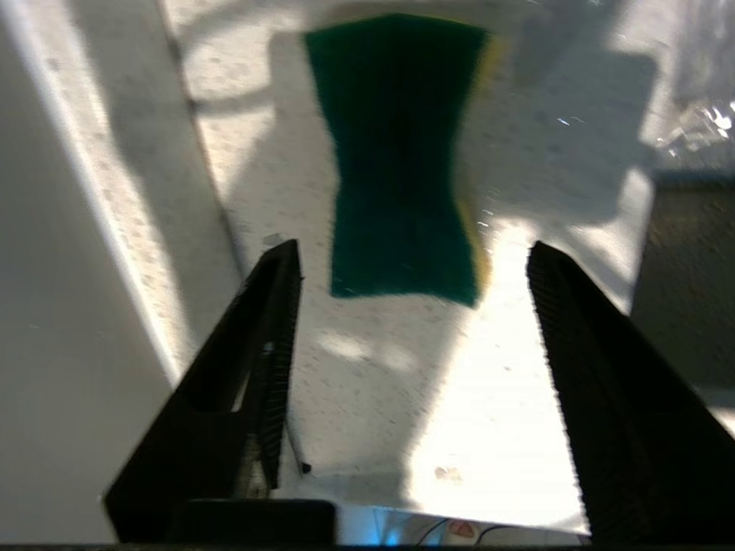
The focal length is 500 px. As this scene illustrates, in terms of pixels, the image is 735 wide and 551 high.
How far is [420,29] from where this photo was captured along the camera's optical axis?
0.146m

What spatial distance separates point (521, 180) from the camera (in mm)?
171

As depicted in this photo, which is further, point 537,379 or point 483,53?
point 537,379

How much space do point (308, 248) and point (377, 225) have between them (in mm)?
43

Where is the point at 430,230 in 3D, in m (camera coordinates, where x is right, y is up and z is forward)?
(0.022, 0.016, 0.174)

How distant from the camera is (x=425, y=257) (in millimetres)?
177

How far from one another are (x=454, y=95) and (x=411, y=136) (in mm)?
18

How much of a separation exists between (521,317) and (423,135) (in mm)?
87

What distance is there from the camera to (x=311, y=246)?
0.205 m

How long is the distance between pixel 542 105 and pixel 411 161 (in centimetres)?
4.4

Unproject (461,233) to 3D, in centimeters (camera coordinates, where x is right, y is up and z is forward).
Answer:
(3.3, 1.5, 17.7)

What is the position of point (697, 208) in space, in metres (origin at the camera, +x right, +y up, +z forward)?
(0.110, 0.022, 0.164)

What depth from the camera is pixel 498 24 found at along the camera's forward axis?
0.470ft

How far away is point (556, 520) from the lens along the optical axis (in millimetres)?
256

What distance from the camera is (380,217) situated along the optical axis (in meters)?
0.172

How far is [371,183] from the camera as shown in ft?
0.550

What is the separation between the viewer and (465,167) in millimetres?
171

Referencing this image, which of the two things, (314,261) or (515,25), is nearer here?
(515,25)

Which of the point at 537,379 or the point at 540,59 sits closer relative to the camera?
the point at 540,59

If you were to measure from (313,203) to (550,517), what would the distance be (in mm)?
203

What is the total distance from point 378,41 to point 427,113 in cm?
2.5
